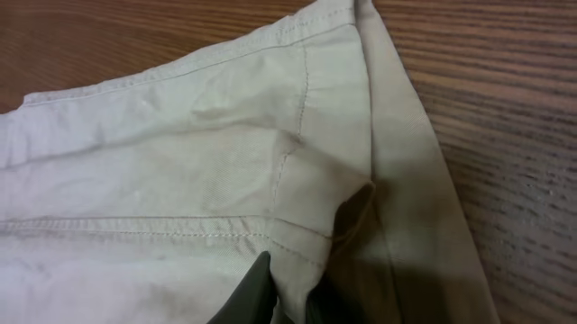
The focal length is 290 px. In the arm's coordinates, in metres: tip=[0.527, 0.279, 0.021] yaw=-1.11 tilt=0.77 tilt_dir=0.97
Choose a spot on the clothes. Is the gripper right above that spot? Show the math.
Clothes: pixel (180, 180)
Spot straight below the gripper: (308, 262)
Error right in the image ≈ -0.067 m
Error up in the image ≈ 0.036 m
Image right, in the arm's axes = (cos(yaw), sin(yaw)) = (cos(-1.11), sin(-1.11)) = (0.445, -0.896)
Image up, in the arm's axes = (-sin(yaw), cos(yaw)) = (0.896, 0.445)
Move = error right * image right + error up * image up = -0.067 * (0.445, -0.896) + 0.036 * (0.896, 0.445) = (0.002, 0.076) m
New position = tip + move = (0.527, 0.279) + (0.002, 0.076) = (0.529, 0.355) m
Distance to move = sqrt(0.002^2 + 0.076^2) = 0.076 m
Lined up (within 0.02 m)? 0.076 >= 0.02, so no
